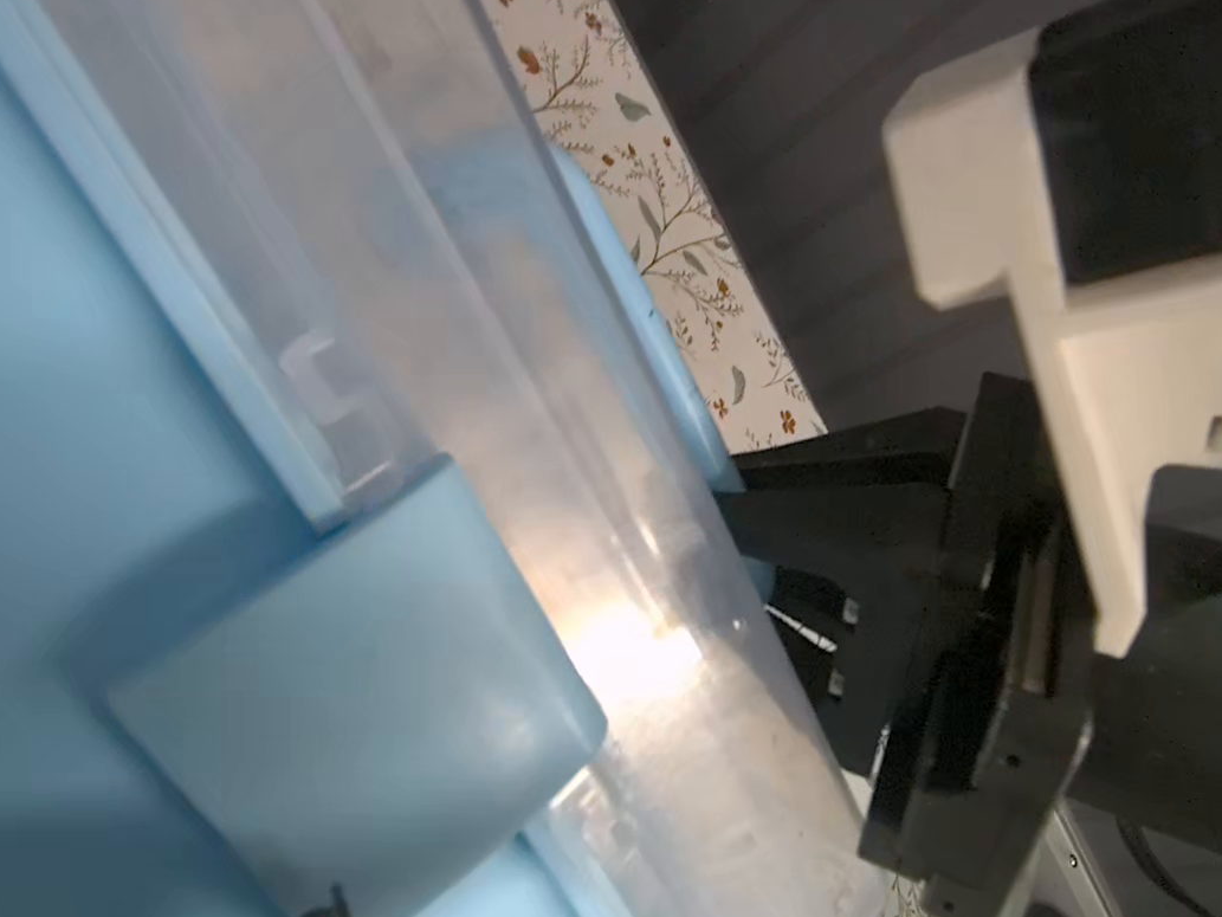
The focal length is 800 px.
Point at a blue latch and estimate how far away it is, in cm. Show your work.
Position in the image: (351, 724)
Edges: (275, 576), (467, 867)
Size in pixels = √((467 − 275)² + (867 − 576)²) = 349 px
Actual size ≈ 4.4 cm
Depth = focal length × actual size / size in pixels = 800 × 4.4 / 349 = 10.1 cm
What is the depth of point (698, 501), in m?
0.16
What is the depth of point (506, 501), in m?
0.12
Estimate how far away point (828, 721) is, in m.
0.18
